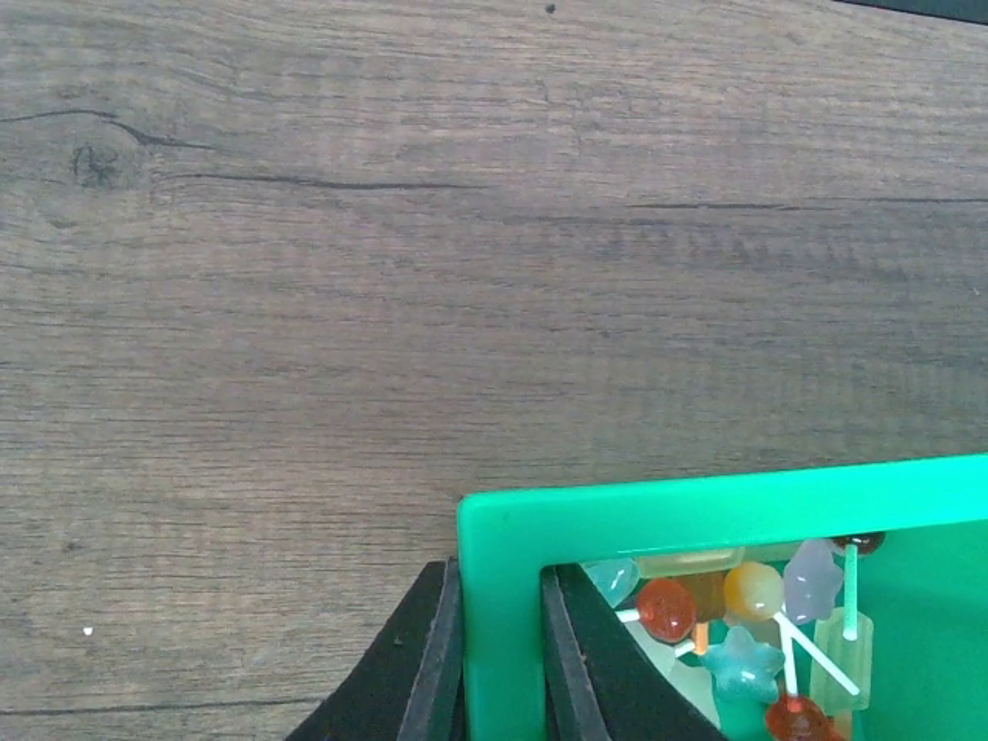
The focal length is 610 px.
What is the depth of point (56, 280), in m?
0.153
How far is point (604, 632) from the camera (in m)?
0.067
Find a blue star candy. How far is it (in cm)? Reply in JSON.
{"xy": [743, 664], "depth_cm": 15.1}
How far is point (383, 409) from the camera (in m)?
0.159
